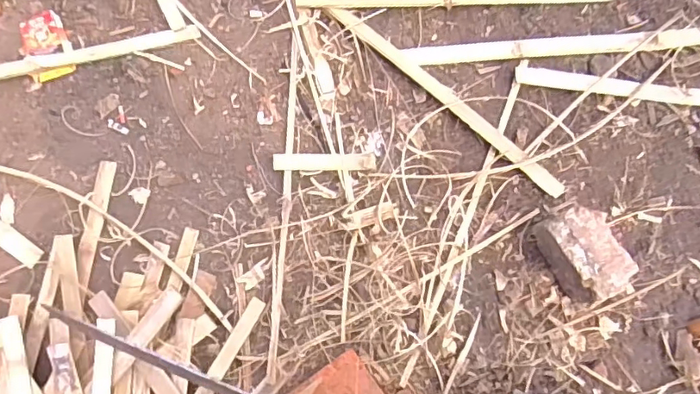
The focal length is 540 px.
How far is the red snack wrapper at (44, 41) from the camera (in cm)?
83.6
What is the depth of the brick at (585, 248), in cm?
73.4
